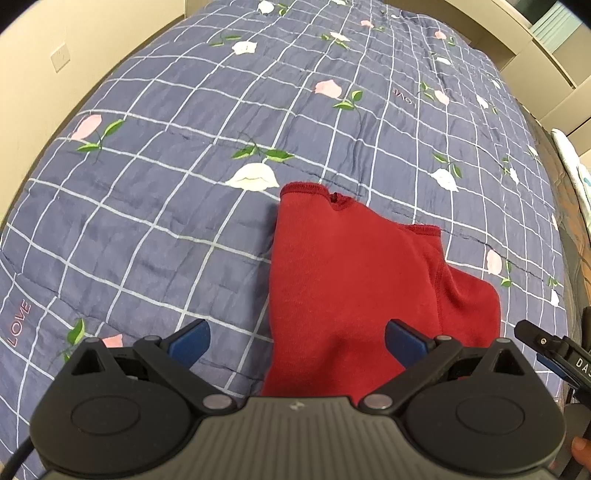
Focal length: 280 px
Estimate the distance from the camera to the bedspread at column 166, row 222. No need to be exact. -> Approximately 241 millimetres.
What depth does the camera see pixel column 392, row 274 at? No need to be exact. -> Approximately 229 millimetres.
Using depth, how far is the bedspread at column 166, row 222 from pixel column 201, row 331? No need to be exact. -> Approximately 159 millimetres.
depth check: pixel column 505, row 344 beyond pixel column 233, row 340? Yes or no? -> No.
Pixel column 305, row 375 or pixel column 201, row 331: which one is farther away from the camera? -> Pixel column 305, row 375.
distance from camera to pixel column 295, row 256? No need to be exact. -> Approximately 207 millimetres.
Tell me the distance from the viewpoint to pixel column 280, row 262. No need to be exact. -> Approximately 206 millimetres.
